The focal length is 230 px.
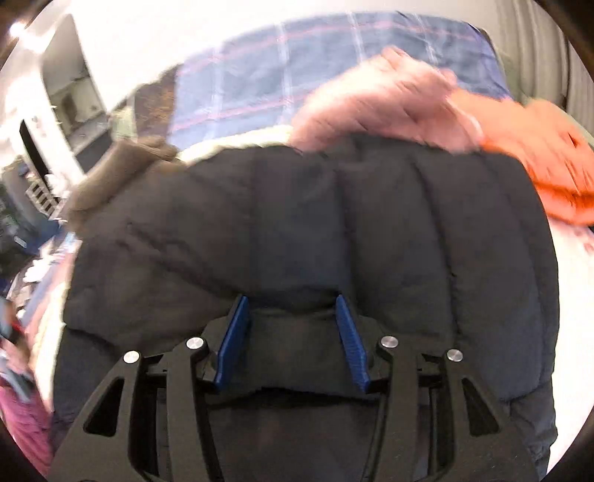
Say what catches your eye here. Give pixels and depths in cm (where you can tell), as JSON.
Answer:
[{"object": "black puffer jacket", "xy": [316, 229], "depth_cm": 12.7}, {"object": "orange garment", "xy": [537, 162]}, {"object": "pink garment", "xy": [378, 99], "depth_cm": 17.4}]

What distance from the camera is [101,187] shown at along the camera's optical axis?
1.020 feet

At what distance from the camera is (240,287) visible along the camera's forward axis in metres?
0.116

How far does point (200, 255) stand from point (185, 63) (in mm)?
1216

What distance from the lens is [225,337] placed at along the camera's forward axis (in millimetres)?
80

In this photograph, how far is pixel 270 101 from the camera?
2.489ft

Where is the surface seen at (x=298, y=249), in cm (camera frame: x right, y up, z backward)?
(0.3, -0.4, -12.3)

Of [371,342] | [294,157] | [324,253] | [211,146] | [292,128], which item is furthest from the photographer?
[211,146]

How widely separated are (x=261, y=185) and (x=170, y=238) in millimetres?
69

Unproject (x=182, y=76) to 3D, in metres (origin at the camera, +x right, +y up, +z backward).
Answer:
(-0.542, 0.813, -0.804)

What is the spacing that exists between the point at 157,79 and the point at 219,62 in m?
0.421

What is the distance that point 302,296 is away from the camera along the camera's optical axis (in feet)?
0.372

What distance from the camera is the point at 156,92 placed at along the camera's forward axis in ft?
2.840

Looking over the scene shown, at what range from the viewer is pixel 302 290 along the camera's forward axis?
114mm

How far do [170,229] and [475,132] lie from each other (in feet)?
0.915

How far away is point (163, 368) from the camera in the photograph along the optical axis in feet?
0.201

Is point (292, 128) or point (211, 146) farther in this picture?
point (211, 146)

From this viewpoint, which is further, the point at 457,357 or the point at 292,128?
the point at 292,128
